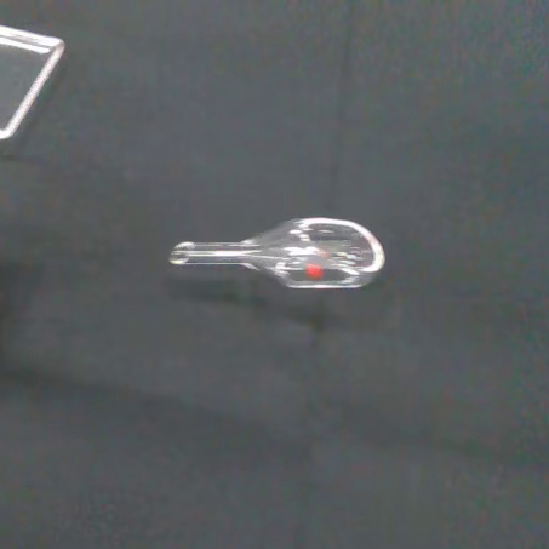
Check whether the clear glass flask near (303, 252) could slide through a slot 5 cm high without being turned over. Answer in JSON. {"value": true}
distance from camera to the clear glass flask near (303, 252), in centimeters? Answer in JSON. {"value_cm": 37.3}
